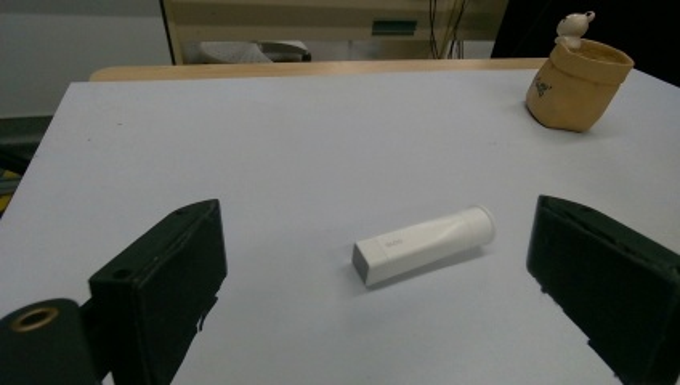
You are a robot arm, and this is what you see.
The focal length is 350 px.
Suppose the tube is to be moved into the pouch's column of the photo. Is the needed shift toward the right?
yes

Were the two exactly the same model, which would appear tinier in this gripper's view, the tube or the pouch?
the pouch

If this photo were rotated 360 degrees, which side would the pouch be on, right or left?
right

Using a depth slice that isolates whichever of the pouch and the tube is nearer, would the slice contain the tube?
yes

